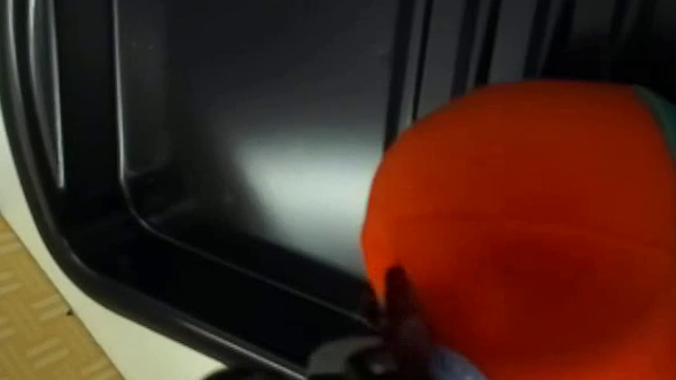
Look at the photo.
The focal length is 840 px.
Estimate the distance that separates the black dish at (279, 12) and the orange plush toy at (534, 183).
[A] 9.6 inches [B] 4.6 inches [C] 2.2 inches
B
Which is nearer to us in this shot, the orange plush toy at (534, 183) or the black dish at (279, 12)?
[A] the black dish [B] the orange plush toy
B
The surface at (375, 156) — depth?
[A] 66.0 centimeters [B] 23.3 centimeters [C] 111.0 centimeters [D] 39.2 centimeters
B
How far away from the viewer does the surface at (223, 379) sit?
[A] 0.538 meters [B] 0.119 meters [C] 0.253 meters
B
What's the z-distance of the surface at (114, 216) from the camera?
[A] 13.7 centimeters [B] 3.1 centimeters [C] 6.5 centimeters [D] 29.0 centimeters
D
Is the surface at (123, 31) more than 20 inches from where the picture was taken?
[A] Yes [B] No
B
